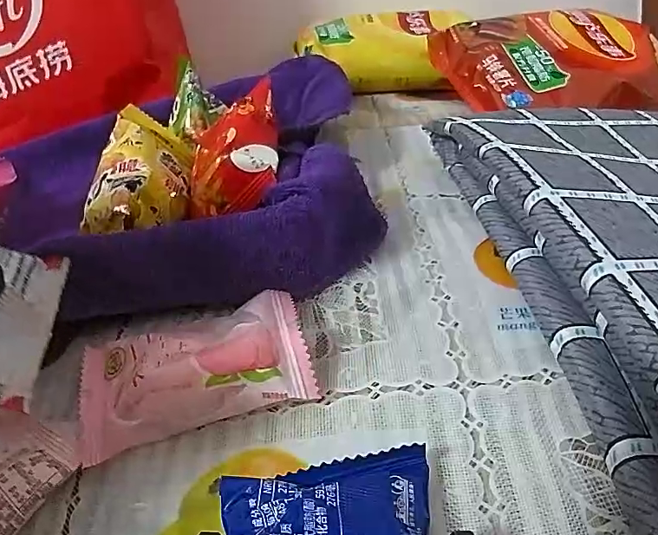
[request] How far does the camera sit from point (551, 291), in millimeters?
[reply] 164 mm
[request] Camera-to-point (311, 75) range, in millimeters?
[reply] 321 mm
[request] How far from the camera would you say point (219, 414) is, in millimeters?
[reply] 150 mm
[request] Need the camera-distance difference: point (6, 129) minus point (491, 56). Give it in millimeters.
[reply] 87 mm
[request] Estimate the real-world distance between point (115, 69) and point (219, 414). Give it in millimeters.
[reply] 338 mm
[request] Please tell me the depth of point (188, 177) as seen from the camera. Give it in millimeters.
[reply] 237 mm
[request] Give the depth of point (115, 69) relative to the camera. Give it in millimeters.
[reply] 382 mm
